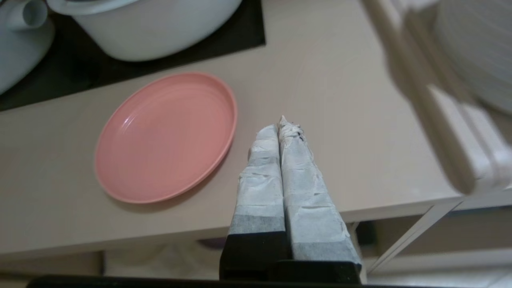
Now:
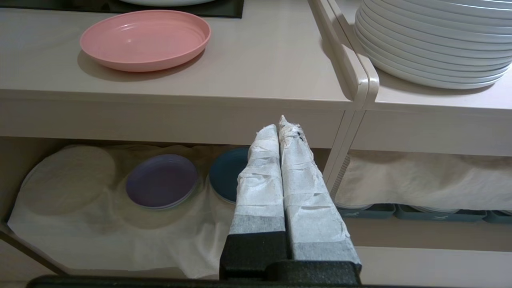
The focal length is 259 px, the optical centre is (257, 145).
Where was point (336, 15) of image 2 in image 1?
[401, 12]
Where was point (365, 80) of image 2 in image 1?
[485, 159]
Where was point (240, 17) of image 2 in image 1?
[264, 42]
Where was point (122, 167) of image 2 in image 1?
hidden
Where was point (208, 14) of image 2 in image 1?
[223, 49]
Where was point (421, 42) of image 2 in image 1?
out of view
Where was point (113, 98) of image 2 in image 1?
[151, 239]
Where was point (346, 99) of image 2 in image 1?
[452, 192]
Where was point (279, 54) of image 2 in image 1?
[332, 110]
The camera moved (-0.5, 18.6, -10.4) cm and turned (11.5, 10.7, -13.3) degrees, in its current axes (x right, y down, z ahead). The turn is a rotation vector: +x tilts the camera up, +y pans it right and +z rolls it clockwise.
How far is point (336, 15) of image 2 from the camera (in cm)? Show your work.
In image 1: (401, 12)
Lens distortion: small
With the camera's turn undone = (401, 12) rotated by (-11.5, -10.7, 13.3) degrees = (353, 105)
Parallax in y = 105 - 15 = 90 px
Pixels from centre = 105 - 145 = -40 px
Depth = (focal length * move down - pixels from centre * move ahead) / parallax = (259 * 18.6 - (-40) * (-10.4)) / 90 = (4817.4 - 416) / 90 = 4401.4 / 90 = 48.9 cm
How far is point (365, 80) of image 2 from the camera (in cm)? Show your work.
In image 1: (485, 159)
Lens distortion: small
With the camera's turn undone = (485, 159) rotated by (-11.5, -10.7, 13.3) degrees = (405, 250)
Parallax in y = 250 - 80 = 170 px
Pixels from centre = 250 - 145 = 105 px
Depth = (focal length * move down - pixels from centre * move ahead) / parallax = (259 * 18.6 - 105 * (-10.4)) / 170 = (4817.4 - (-1092)) / 170 = 5909.4 / 170 = 34.8 cm
